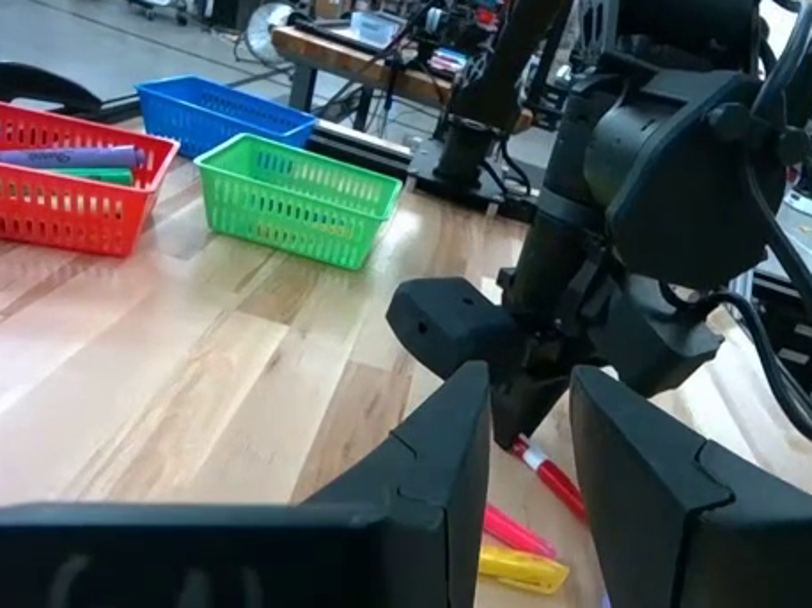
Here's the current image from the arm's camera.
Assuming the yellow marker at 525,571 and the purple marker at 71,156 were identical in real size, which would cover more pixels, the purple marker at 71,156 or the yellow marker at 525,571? The yellow marker
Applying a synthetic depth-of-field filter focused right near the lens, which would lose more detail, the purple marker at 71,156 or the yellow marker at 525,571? The purple marker
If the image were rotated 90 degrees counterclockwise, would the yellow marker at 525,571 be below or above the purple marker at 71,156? Above
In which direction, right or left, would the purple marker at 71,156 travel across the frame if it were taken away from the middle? Left
